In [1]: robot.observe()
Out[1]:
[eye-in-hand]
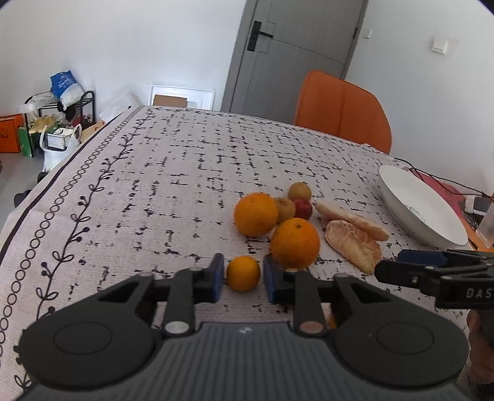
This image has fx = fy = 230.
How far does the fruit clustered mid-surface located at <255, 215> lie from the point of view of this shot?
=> 18.6 centimeters
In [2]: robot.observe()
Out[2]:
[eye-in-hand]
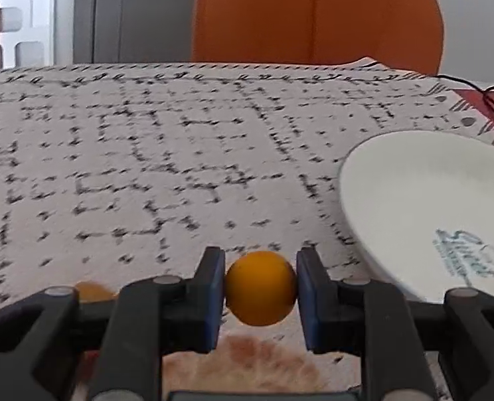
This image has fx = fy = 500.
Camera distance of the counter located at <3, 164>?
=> 31.2 centimeters
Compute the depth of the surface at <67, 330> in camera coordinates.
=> 8.8 centimeters
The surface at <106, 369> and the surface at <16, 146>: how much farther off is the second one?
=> 25.7 centimeters
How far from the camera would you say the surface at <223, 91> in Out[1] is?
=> 151.5 centimeters
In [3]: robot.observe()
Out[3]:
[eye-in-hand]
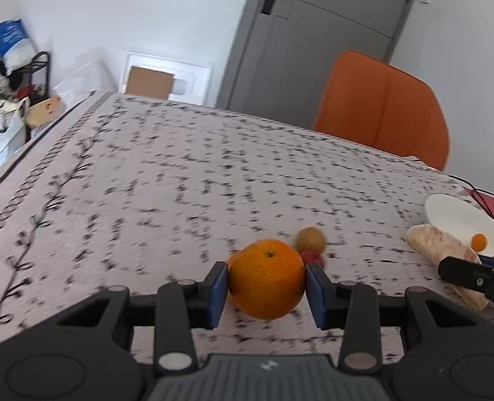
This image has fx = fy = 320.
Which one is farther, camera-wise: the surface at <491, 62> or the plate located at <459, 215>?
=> the surface at <491, 62>
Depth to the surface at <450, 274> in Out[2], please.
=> 28.9 centimeters
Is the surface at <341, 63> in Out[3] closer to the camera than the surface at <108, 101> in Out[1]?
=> yes
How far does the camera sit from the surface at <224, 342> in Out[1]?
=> 5.4 centimeters
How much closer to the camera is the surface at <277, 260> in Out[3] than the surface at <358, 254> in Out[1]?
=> 6.0 centimeters
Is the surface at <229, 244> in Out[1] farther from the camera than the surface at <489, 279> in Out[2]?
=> no
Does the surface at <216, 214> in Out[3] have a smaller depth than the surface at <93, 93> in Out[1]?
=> yes
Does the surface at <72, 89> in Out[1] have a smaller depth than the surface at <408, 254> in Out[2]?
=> no
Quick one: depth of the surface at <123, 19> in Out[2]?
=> 156.5 centimeters
